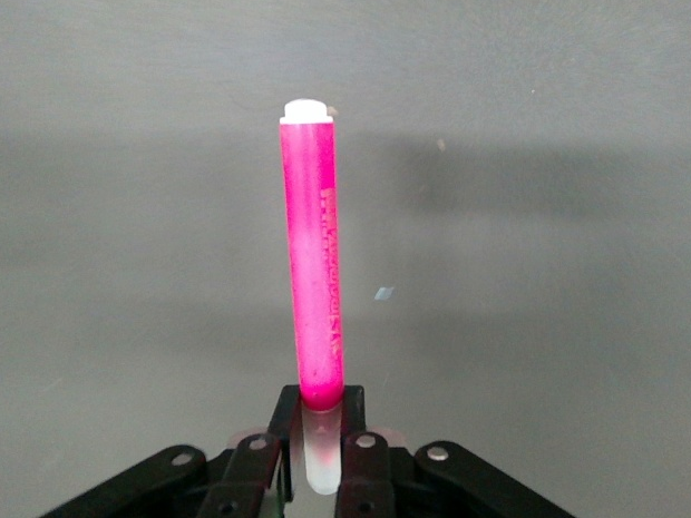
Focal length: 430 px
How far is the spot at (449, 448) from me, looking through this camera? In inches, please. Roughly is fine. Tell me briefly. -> The spot at (449, 448) has a depth from the camera of 4 inches.
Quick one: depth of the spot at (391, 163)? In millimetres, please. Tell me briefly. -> The range from the camera to the spot at (391, 163) is 208 millimetres.
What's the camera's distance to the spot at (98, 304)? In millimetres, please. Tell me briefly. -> The spot at (98, 304) has a depth from the camera of 250 millimetres.
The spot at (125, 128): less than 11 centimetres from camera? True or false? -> false
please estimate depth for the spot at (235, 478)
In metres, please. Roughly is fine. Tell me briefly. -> The depth of the spot at (235, 478) is 0.10 metres.
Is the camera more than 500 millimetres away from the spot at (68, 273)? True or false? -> false
